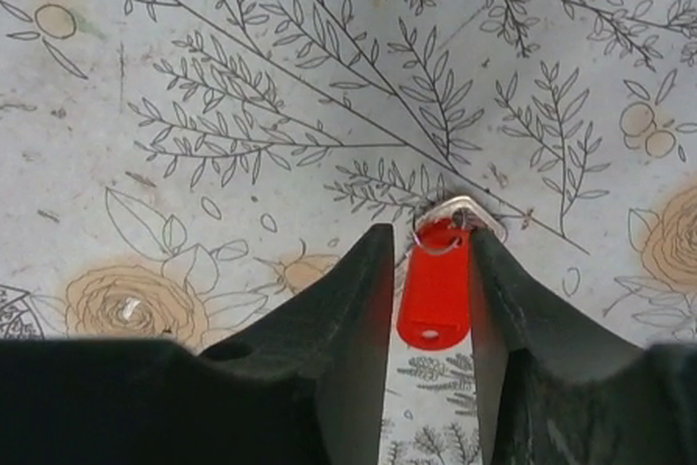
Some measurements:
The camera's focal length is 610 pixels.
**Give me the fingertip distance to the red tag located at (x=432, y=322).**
3.9 cm

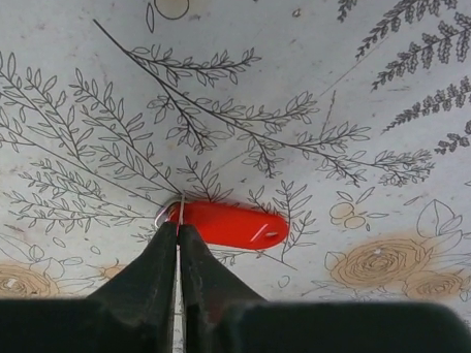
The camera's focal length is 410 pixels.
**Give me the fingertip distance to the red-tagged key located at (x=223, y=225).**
1.8 cm

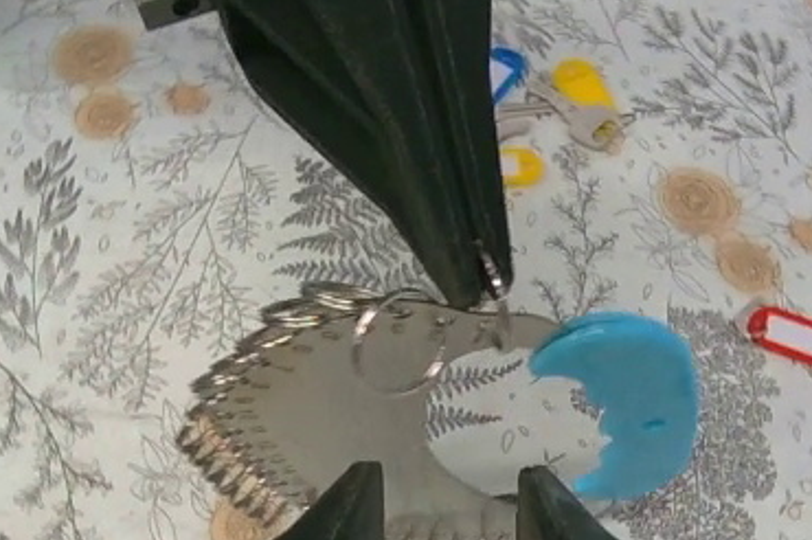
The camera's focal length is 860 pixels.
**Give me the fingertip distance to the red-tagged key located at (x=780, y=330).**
27.1 cm

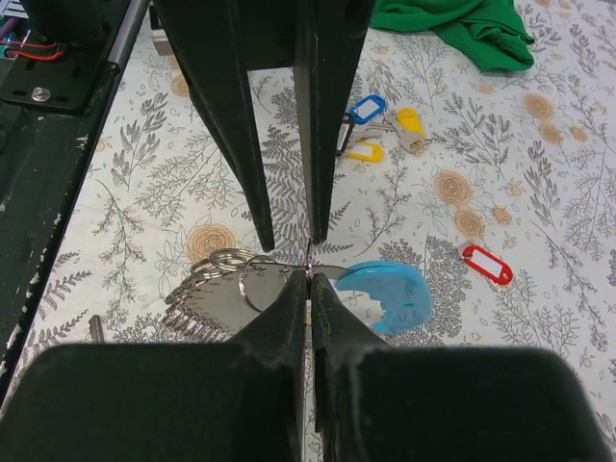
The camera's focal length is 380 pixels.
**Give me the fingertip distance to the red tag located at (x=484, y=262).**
24.5 cm

